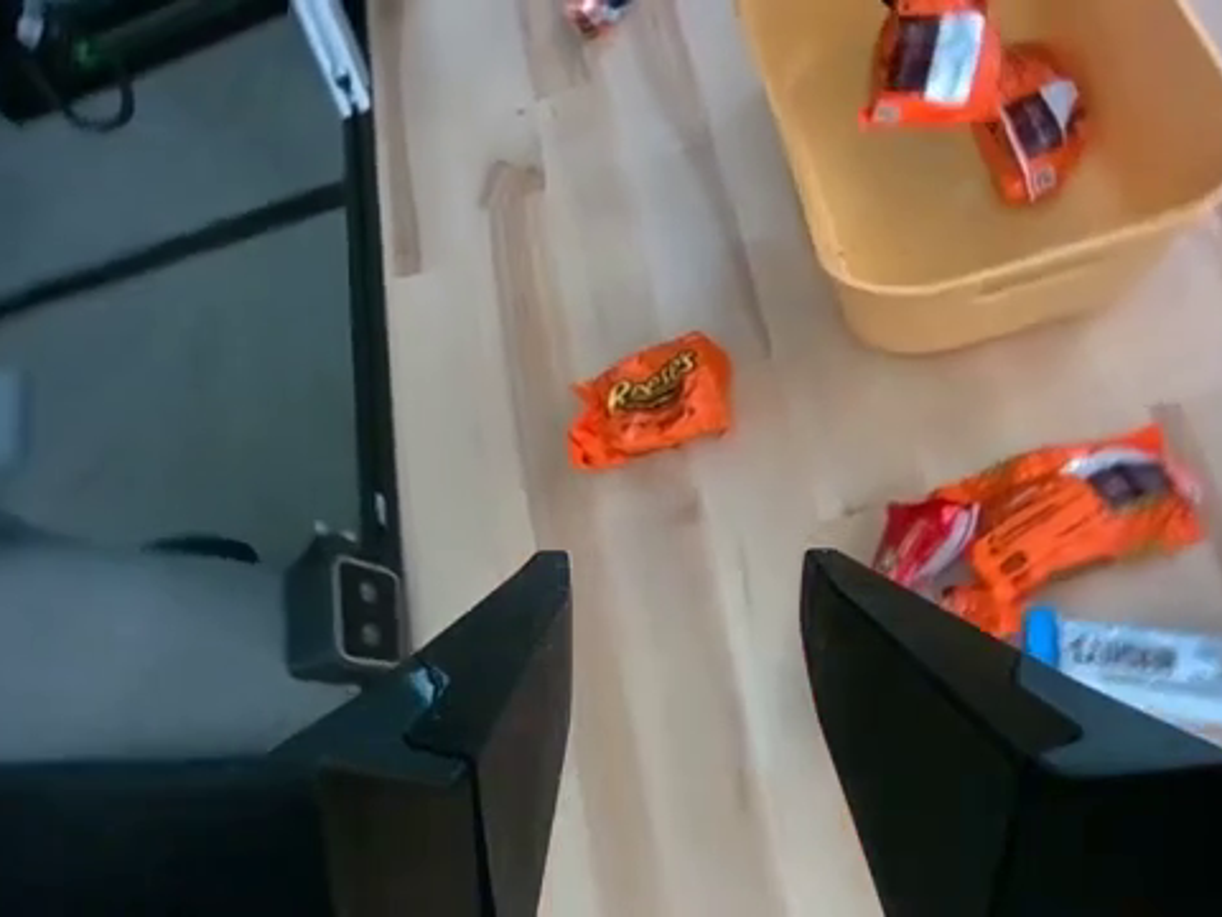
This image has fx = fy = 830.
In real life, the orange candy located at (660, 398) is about 7.1 cm long.
